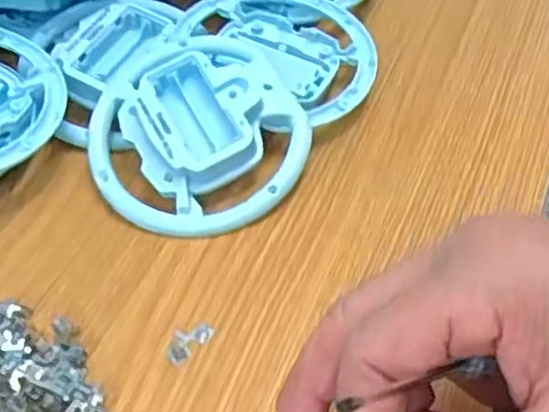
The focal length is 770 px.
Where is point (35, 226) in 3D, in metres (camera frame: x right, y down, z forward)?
(-0.111, 0.010, 0.364)

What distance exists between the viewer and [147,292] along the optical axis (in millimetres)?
331

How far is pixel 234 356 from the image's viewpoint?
0.997 feet

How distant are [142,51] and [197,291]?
0.146 metres

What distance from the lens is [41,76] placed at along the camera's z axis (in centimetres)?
39.0

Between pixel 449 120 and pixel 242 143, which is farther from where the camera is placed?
pixel 449 120

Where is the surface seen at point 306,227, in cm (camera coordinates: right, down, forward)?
(1.4, 1.0, 34.9)

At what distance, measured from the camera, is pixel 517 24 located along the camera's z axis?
1.477ft

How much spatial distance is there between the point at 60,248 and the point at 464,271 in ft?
0.691

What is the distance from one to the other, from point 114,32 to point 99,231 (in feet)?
0.407

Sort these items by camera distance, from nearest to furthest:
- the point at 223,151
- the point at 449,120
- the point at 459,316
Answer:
the point at 459,316 < the point at 223,151 < the point at 449,120

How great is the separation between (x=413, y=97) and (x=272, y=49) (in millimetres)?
79

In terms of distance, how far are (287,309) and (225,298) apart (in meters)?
0.027

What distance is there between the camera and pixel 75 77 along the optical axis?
15.52 inches

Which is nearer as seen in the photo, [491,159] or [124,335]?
[124,335]

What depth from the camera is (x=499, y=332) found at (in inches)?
7.63

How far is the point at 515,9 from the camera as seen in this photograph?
459 mm

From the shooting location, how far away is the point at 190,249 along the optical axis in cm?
34.5

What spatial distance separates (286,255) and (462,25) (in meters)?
0.201

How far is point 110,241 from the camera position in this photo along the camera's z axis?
0.353 meters

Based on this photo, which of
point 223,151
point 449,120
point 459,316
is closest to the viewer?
point 459,316

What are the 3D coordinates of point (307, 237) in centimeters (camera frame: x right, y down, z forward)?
(1.5, 1.4, 34.5)

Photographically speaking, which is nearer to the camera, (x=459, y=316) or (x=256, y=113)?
(x=459, y=316)
